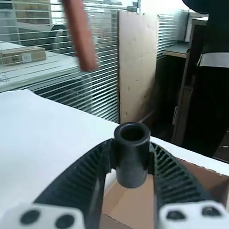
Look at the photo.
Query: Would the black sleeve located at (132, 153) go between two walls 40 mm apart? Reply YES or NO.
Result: YES
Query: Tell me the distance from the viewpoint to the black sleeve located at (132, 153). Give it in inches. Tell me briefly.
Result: Looking through the camera, the black sleeve located at (132, 153) is about 4.7 in away.
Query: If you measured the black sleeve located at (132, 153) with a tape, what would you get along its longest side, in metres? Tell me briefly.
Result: Lengthwise, the black sleeve located at (132, 153) comes in at around 0.043 m.
